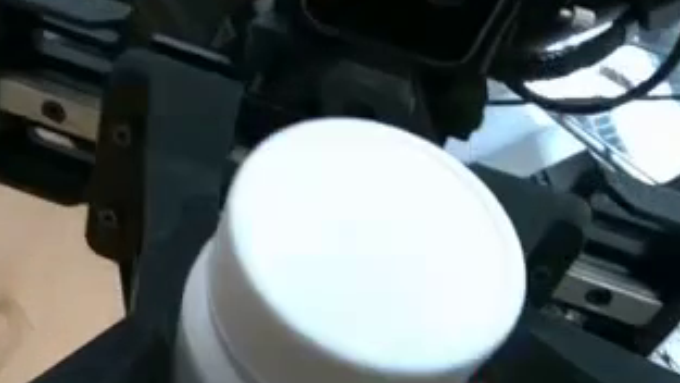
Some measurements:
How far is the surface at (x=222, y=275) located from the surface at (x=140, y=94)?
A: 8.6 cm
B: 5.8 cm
A
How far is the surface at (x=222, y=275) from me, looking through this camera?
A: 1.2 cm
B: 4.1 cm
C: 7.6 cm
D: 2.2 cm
C
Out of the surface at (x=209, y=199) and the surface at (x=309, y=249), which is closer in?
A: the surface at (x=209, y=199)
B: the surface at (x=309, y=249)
B
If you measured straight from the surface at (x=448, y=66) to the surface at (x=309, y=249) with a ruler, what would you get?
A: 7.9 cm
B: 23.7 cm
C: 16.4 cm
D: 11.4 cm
D
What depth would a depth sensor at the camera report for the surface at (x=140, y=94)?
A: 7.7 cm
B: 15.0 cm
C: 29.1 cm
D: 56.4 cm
B
